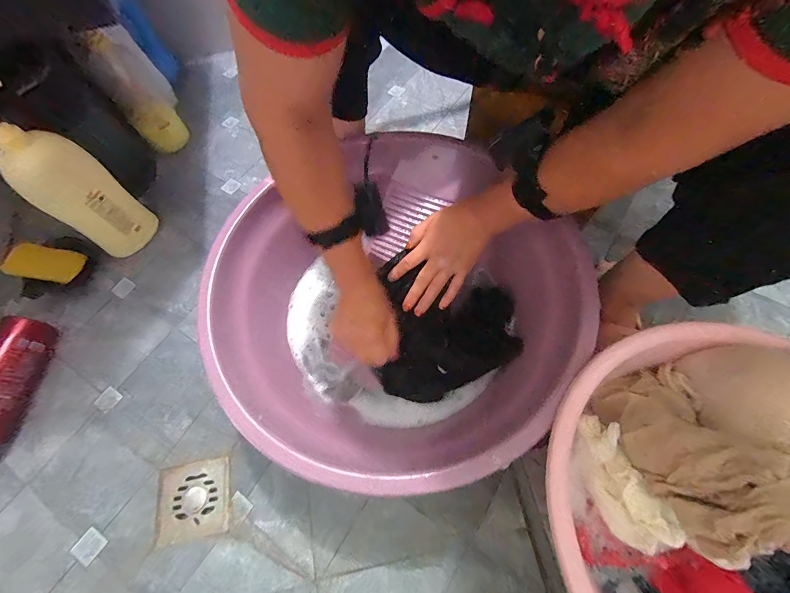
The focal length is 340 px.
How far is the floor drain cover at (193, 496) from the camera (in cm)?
48.6
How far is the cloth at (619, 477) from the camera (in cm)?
35.8
